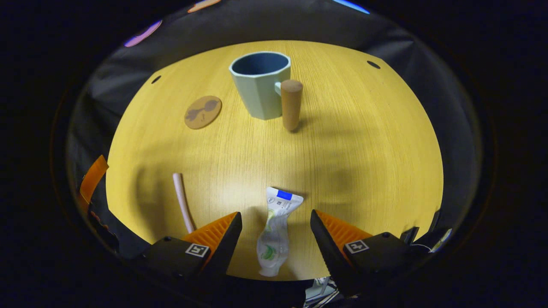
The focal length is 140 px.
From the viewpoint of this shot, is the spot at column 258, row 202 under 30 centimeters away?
Yes.
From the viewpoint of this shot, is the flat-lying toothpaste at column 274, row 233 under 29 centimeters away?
Yes.
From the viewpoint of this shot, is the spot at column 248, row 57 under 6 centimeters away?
No.
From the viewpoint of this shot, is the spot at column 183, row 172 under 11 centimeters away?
No.
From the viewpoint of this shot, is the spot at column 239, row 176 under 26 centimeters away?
Yes.
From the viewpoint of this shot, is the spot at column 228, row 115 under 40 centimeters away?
Yes.
